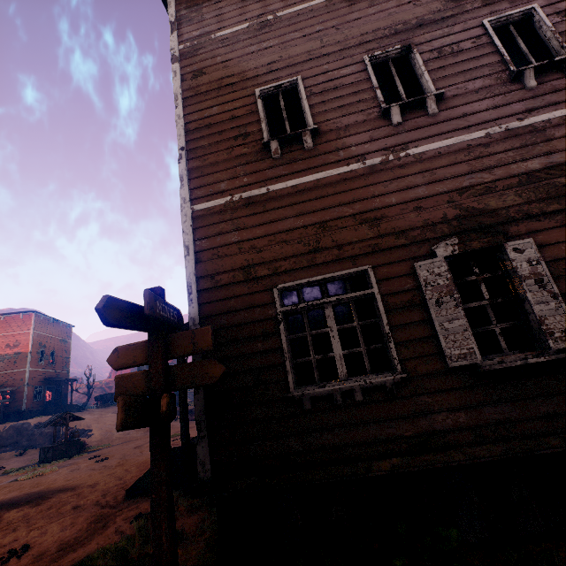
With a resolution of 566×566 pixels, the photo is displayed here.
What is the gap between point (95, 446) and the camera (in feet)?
57.9

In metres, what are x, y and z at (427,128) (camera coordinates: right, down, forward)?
(2.27, -2.42, 4.44)

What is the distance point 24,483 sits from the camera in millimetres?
10445

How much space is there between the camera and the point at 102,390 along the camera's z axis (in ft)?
169

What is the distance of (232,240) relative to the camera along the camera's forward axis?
4.47 m

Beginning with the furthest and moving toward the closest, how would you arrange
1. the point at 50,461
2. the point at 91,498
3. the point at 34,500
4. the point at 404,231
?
the point at 50,461 > the point at 34,500 > the point at 91,498 > the point at 404,231

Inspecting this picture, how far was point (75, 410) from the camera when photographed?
104 feet

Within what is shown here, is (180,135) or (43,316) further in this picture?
(43,316)

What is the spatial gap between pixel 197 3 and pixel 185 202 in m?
5.15

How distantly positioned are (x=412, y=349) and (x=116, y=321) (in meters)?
3.33

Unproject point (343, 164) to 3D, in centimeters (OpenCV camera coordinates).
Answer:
(97, -188, 452)

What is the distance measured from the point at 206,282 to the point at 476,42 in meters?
5.96

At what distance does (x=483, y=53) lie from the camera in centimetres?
463

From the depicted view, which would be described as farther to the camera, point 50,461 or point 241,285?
point 50,461

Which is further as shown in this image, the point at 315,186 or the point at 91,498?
the point at 91,498

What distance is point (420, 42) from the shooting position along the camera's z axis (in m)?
4.93

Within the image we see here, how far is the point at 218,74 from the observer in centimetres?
557

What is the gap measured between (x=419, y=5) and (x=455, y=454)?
7292mm

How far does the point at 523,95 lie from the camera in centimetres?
430

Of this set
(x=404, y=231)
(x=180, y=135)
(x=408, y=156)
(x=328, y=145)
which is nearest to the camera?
(x=404, y=231)

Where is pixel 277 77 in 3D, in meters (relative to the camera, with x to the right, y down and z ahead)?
(-0.11, -3.84, 5.28)

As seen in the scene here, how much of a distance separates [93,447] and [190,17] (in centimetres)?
2172

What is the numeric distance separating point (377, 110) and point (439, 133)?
1064 mm
